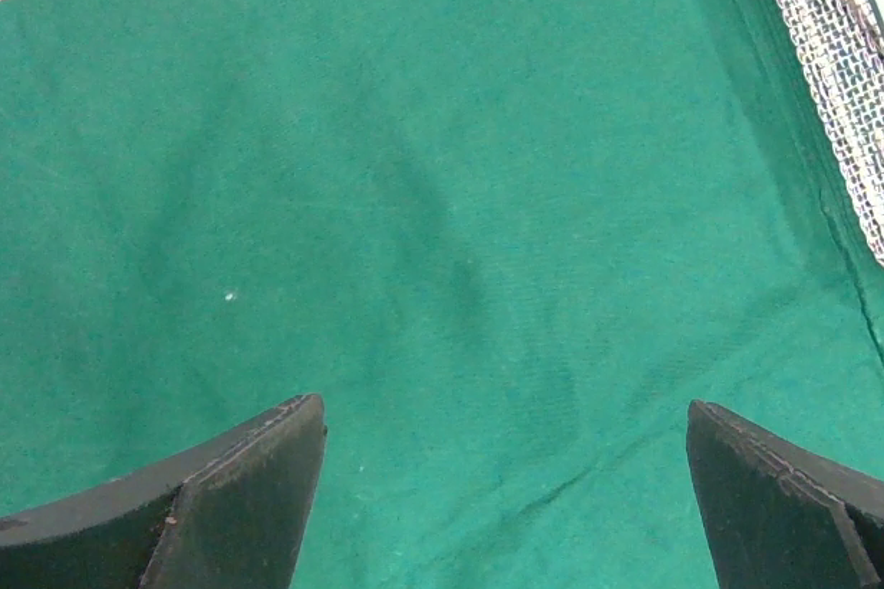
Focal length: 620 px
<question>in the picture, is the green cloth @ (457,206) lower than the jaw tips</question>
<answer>no</answer>
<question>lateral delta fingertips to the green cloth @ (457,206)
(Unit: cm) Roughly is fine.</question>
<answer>left 2</answer>
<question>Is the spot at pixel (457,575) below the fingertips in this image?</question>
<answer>yes</answer>
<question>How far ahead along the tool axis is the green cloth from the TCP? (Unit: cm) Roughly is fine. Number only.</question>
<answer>15</answer>
